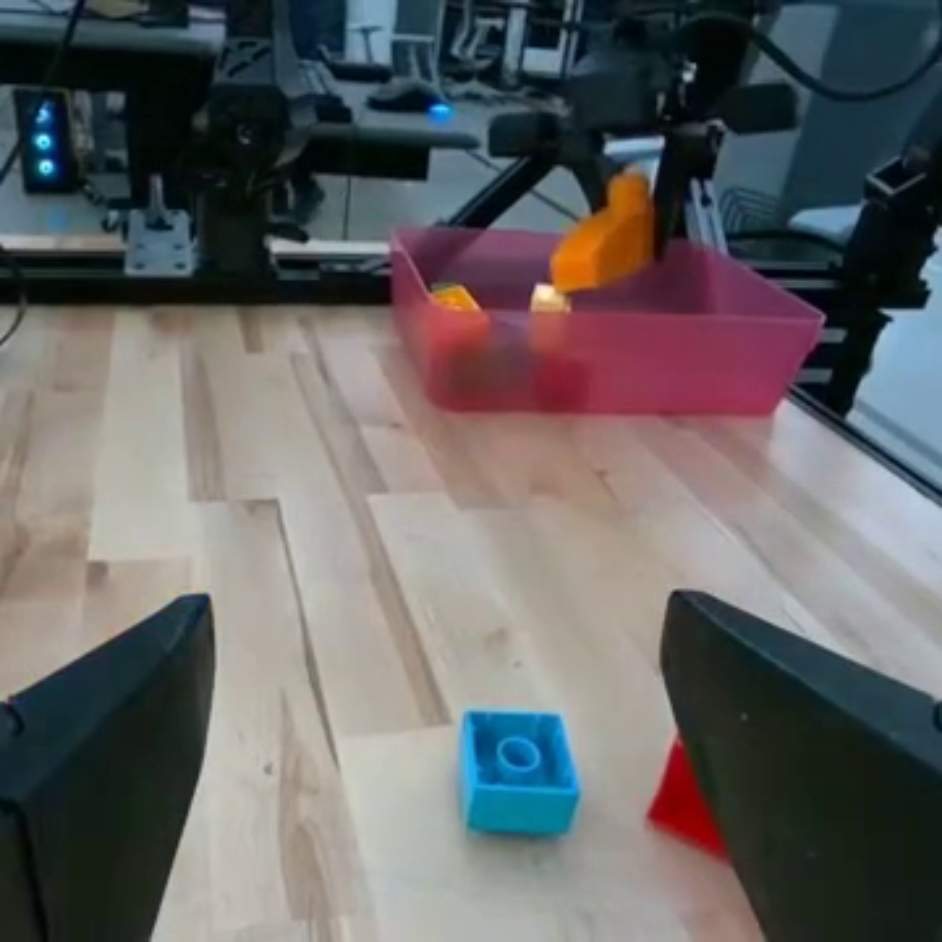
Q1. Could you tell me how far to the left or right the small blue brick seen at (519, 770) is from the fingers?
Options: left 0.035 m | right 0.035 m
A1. right 0.035 m

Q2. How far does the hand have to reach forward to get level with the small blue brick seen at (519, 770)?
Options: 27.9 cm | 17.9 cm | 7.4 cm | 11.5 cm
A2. 11.5 cm

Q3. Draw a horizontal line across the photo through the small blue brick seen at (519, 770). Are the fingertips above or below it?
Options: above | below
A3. above

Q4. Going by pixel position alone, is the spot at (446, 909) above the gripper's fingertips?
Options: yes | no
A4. no

